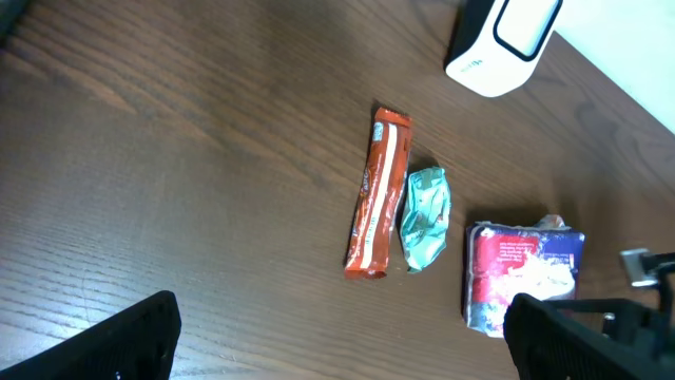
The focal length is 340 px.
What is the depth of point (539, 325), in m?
0.080
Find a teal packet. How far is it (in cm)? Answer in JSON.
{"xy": [425, 222], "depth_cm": 36.1}
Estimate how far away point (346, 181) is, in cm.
35.3
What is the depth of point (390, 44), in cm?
37.7
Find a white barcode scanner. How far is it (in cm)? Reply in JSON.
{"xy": [504, 27], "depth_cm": 35.5}
